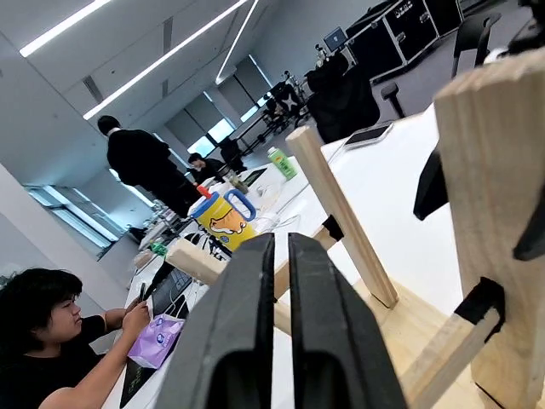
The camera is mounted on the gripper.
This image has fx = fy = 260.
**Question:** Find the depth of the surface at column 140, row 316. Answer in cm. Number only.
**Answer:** 73.2

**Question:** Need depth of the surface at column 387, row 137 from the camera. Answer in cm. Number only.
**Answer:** 67.1

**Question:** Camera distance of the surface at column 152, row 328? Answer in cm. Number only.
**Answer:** 61.0

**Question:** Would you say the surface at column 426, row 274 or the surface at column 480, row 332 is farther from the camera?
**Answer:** surface at column 426, row 274

